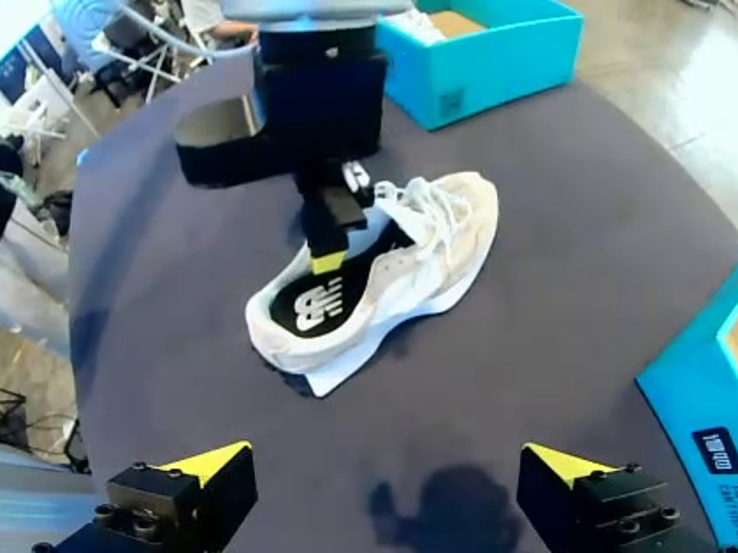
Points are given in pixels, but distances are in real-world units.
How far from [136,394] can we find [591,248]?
58.6cm

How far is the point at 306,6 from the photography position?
122 millimetres

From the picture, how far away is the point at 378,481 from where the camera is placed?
30.4cm

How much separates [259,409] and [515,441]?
0.259 meters

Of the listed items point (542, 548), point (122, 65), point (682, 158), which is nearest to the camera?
point (542, 548)

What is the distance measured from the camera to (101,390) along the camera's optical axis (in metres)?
0.400

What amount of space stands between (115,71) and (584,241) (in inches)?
135.48

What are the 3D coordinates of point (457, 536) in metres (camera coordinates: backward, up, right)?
(-0.268, -0.234, 0.079)

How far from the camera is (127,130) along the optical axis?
69.8 cm

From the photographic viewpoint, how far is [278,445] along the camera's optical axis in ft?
1.101

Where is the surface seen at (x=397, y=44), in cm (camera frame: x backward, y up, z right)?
(-41.6, 30.6, 3.3)

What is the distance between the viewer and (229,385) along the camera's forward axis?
37.3cm

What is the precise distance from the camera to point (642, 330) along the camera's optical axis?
12.56 inches

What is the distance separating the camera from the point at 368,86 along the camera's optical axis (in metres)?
0.173

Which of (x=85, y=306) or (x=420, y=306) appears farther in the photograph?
(x=85, y=306)

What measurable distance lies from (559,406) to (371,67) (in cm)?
32.4

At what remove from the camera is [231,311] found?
414 millimetres

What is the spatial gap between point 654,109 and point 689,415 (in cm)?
218.9

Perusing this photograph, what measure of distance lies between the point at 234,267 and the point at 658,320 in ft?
1.667

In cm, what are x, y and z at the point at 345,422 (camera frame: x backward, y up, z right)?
(-33.6, -14.0, -2.4)

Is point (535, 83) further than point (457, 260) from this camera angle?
Yes

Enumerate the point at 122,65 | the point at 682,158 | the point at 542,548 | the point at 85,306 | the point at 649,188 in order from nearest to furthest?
the point at 542,548 → the point at 649,188 → the point at 85,306 → the point at 682,158 → the point at 122,65

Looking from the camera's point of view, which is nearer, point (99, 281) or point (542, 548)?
point (542, 548)
